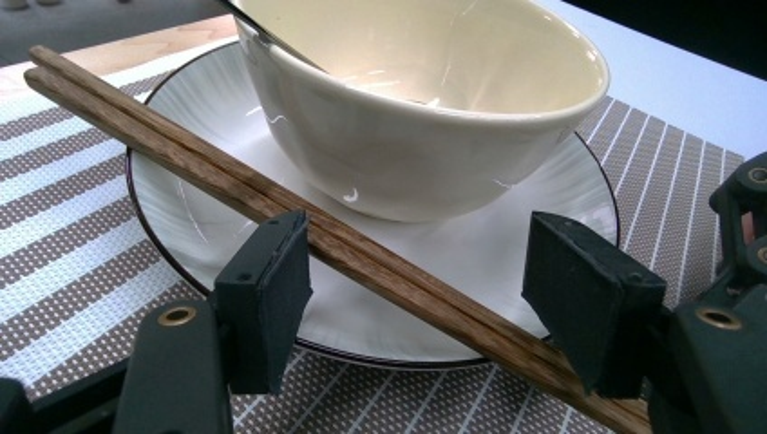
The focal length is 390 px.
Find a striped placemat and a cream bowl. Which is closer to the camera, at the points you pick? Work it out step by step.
Striped placemat: pixel (85, 275), depth ≈ 12.4 cm
Cream bowl: pixel (456, 85), depth ≈ 18.3 cm
Comparison: 12.4 < 18.3
Answer: striped placemat
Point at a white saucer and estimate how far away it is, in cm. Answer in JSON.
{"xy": [467, 248], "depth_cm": 15.3}
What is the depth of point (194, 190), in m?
0.136
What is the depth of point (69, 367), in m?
0.106
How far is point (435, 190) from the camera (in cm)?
11.6
